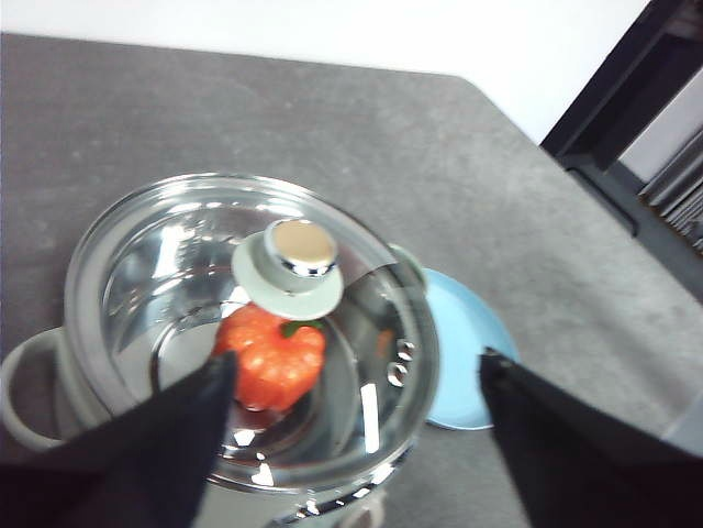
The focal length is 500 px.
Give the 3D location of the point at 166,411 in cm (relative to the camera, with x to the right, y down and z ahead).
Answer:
(-3.0, 2.3, 7.9)

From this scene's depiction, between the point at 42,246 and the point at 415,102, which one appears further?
the point at 415,102

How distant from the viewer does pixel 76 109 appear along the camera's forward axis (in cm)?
57.0

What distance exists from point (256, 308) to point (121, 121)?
361mm

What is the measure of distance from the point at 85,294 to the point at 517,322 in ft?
1.673

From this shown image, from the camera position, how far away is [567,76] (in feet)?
4.617

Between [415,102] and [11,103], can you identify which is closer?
[11,103]

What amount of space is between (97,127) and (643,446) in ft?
2.050

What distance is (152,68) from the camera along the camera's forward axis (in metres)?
0.683

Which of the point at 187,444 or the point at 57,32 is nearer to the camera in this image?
the point at 187,444

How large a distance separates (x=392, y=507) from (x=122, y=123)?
505 mm

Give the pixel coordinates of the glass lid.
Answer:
[165, 264]

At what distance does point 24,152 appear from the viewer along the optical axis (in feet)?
1.642

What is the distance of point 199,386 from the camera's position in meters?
0.090

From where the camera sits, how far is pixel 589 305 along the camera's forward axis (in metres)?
0.733

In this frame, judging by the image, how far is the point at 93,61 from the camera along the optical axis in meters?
0.642

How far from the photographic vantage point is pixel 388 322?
1.291 ft

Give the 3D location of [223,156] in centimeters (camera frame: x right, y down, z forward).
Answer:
(-17.0, -13.4, 62.3)
